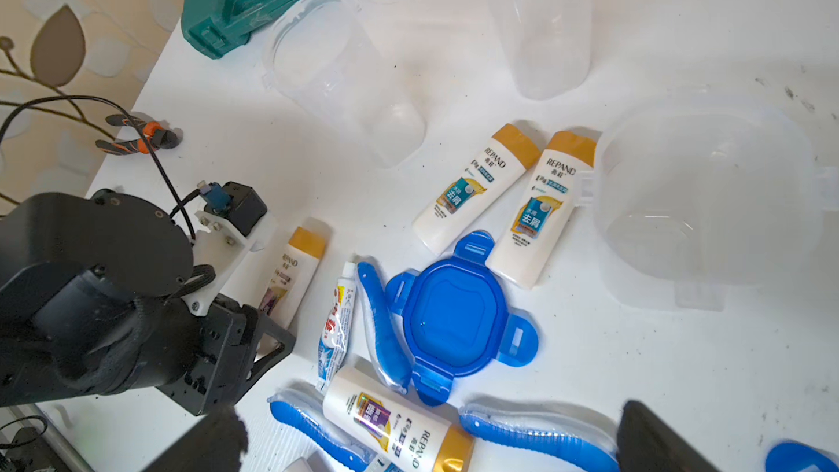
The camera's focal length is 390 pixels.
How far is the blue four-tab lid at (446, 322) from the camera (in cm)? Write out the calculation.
True size ≈ 8.8 cm
Opposite edges: (406, 342), (504, 295)
Apparent size = sqrt((504 - 406)^2 + (342 - 295)^2) = 109 px
Distance = focal length * true size / apparent size = 390 * 8.8 / 109 = 31.5 cm
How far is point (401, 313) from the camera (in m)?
0.330
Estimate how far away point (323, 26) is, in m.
0.280
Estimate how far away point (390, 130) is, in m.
0.348
